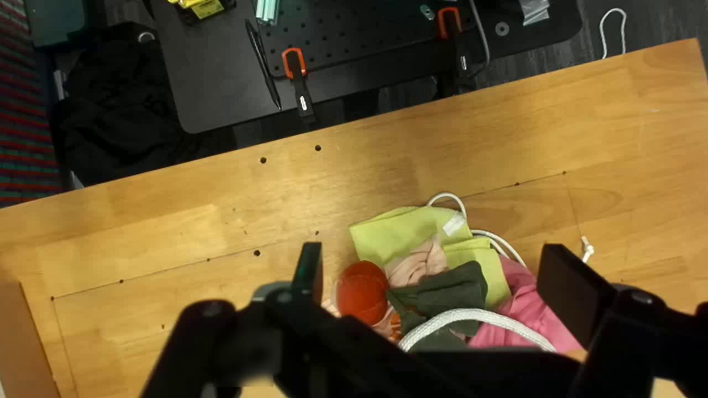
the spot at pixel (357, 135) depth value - 580 millimeters
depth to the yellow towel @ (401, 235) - 568 millimeters
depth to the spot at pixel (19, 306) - 565 millimeters
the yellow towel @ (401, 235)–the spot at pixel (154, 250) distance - 353 millimeters
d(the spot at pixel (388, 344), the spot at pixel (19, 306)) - 683 millimeters
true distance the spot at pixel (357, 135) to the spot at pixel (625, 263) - 418 millimeters
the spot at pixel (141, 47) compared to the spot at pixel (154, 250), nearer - the spot at pixel (154, 250)
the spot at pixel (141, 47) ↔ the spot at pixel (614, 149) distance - 1460 millimeters
